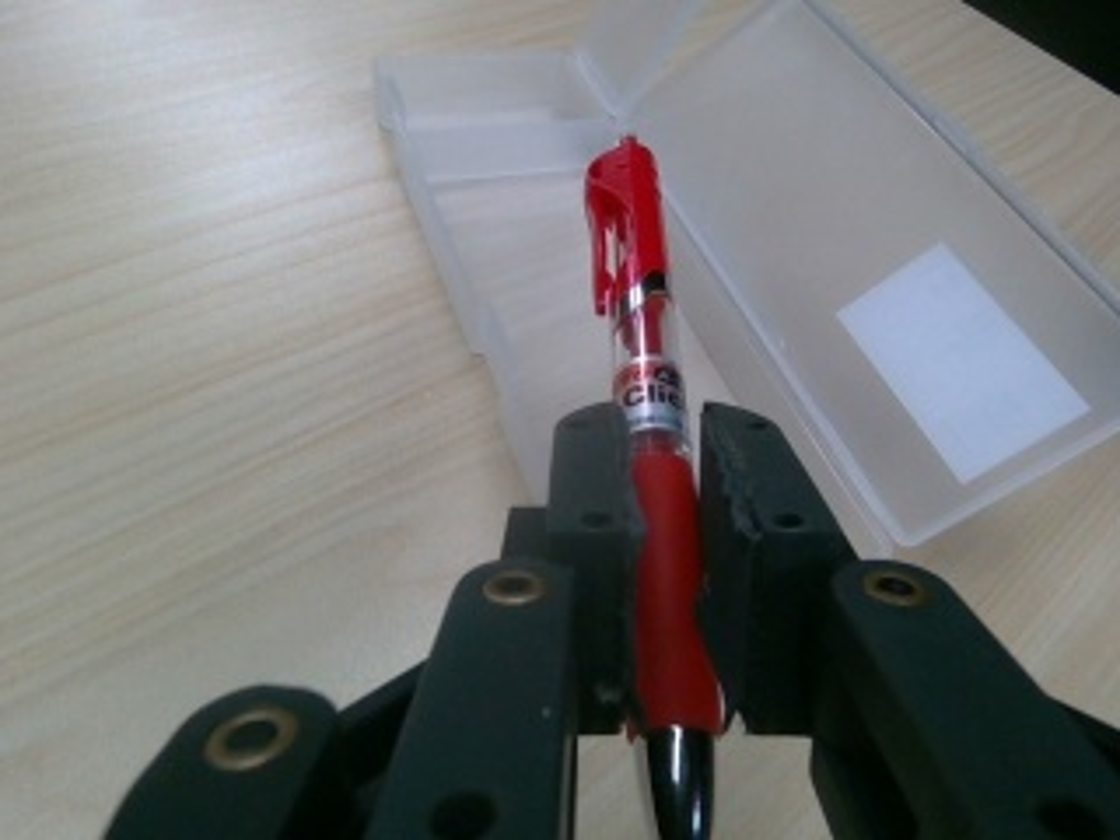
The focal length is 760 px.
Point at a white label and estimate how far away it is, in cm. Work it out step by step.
Location: (988, 397)
Opposite edges: (896, 273), (1026, 446)
Size in pixels = √((1026 - 896)² + (446 - 273)²) = 216 px
Real size ≈ 5.4 cm
Distance from the camera = focal length · real size / size in pixels = 760 · 5.4 / 216 = 19.0 cm
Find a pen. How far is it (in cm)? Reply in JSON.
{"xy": [677, 691], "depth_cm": 8.7}
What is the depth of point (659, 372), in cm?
12.5
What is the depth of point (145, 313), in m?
0.196
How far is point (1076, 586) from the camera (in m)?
0.201
